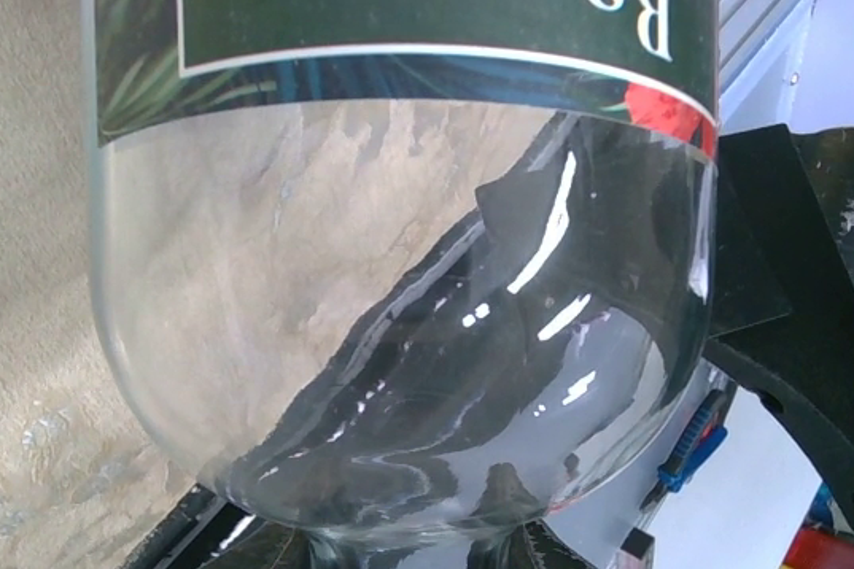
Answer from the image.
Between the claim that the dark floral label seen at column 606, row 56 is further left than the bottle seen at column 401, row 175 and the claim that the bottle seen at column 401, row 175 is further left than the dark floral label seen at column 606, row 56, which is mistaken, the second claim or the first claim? the first claim
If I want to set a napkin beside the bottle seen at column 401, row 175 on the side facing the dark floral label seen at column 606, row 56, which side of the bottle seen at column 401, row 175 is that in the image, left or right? right
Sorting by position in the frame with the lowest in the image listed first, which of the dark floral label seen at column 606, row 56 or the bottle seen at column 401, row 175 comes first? the bottle
